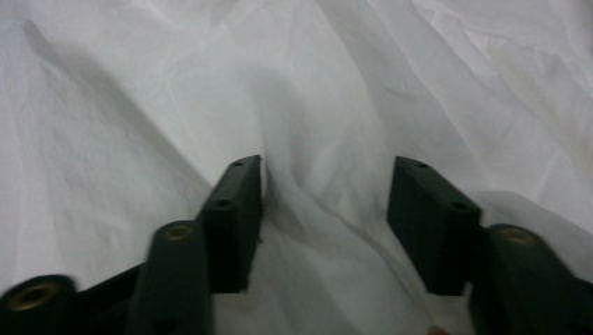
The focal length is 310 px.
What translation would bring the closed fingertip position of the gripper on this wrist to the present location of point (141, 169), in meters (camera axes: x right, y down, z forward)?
(-0.080, -0.005, 0.028)

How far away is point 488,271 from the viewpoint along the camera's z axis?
2.63 inches

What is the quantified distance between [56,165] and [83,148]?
0.044 feet

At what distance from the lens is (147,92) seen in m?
0.170

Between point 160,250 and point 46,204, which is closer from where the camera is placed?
point 160,250

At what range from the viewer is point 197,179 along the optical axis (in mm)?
141

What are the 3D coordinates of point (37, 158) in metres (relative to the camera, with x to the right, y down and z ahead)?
(-0.126, -0.004, 0.146)

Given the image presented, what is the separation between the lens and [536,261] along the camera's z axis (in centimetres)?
6.2

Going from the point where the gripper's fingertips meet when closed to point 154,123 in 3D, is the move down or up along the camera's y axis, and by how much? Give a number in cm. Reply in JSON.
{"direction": "up", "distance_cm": 3.0}

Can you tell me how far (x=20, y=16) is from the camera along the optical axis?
18.6 cm

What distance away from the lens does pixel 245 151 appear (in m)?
0.148

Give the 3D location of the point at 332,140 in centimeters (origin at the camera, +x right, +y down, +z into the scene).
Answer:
(1.8, -1.3, 14.8)

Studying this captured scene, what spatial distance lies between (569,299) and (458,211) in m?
0.025

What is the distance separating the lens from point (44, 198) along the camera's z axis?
0.135m

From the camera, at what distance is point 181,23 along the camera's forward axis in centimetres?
18.8

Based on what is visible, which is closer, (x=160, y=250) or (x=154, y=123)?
(x=160, y=250)

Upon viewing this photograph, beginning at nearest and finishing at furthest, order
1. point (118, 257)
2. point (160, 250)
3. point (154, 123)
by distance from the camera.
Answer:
point (160, 250) < point (118, 257) < point (154, 123)

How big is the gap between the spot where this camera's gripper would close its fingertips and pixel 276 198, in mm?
28

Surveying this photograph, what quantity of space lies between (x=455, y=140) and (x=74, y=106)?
198 millimetres

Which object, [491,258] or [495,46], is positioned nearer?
[491,258]

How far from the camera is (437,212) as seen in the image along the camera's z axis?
0.255ft

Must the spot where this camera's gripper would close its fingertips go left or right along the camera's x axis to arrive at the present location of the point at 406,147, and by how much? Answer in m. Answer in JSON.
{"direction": "right", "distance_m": 0.044}

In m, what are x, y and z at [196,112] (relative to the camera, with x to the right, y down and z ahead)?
(-0.054, -0.030, 0.164)

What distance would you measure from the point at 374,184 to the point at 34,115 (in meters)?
0.179

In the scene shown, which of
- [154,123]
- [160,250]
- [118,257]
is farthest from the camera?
[154,123]

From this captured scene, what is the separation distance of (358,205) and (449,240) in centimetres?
5.5

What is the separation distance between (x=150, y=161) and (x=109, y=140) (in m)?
0.027
